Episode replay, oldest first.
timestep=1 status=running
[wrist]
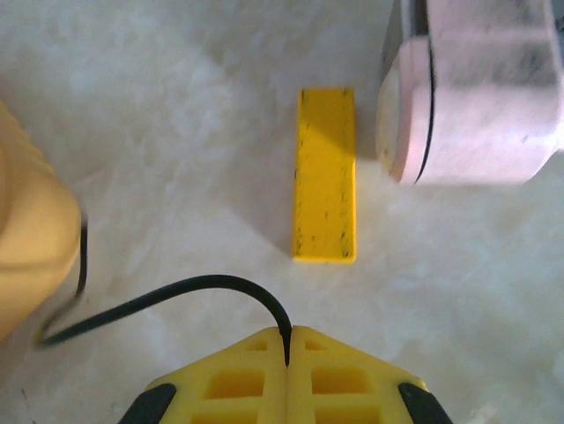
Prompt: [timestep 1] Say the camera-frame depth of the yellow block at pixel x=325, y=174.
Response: 16.9 cm

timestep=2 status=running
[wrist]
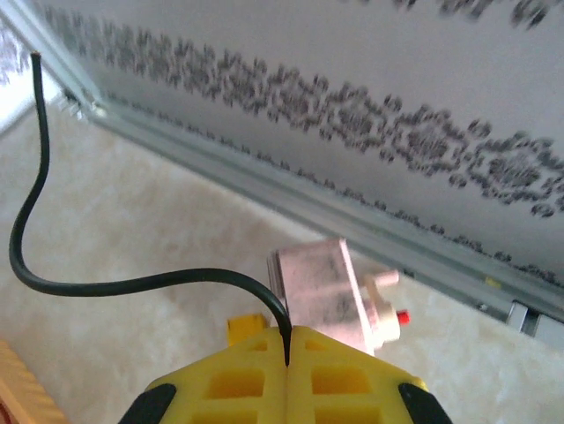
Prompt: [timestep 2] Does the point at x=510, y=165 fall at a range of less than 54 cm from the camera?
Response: yes

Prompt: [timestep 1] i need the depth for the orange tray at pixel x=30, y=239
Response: 15.5 cm

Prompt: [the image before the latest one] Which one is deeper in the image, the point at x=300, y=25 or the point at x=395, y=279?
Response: the point at x=300, y=25

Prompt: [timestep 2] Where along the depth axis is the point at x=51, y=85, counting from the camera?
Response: 52.6 cm

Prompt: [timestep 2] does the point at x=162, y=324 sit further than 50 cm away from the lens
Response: no

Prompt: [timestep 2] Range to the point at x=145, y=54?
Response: 38.7 cm

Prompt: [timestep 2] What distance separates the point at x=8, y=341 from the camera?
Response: 31.7 cm

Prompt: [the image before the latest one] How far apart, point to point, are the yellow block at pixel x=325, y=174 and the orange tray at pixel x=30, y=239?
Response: 13.9 cm

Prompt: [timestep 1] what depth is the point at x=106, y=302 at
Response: 18.0 cm

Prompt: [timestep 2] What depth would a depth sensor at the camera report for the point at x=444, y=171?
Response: 26.8 cm

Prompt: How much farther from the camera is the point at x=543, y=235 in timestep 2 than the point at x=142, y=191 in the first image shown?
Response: 6.6 cm

